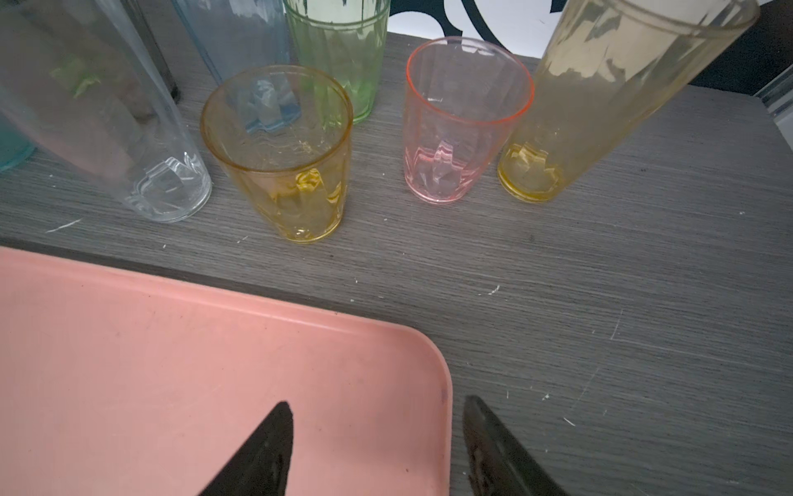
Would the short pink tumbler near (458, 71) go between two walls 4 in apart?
yes

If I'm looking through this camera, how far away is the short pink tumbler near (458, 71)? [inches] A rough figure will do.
8 in

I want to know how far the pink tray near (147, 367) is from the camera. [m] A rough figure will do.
0.18 m

